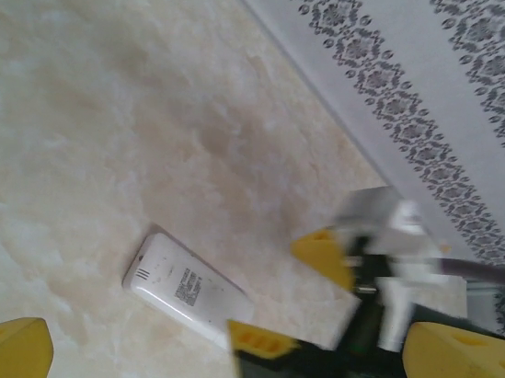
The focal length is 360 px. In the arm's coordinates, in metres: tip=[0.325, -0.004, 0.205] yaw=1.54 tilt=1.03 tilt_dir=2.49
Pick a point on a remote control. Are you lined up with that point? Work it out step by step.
Remote control: at (185, 291)
Where the gripper would land, going straight down: (16, 328)
Error right in the picture ≈ 0.115 m
Error up in the picture ≈ 0.030 m
Picture right, in the arm's axes = (cos(yaw), sin(yaw)) = (cos(1.54), sin(1.54)) = (0.031, 1.000)
Picture up, in the arm's axes = (-sin(yaw), cos(yaw)) = (-1.000, 0.031)
Move = error right * picture right + error up * picture up = 0.115 * (0.031, 1.000) + 0.030 * (-1.000, 0.031) = (-0.026, 0.116) m
Target = tip + move = (0.325, -0.004) + (-0.026, 0.116) = (0.299, 0.112) m
Distance to move = sqrt((-0.026)^2 + 0.116^2) = 0.119 m
Lined up (within 0.02 m)? 0.119 >= 0.02, so no
